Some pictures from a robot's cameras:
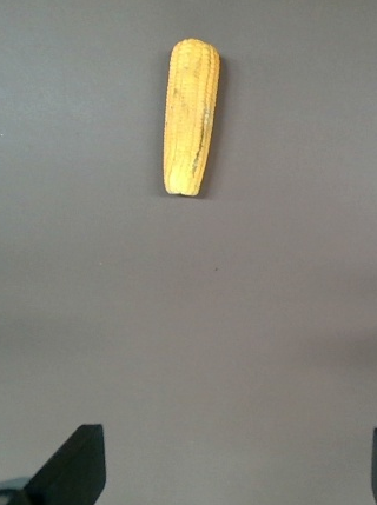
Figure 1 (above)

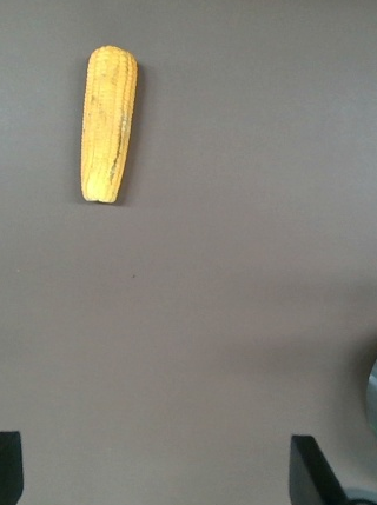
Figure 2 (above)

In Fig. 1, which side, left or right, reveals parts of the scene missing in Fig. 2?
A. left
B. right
A

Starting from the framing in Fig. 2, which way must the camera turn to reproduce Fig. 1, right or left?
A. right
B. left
B

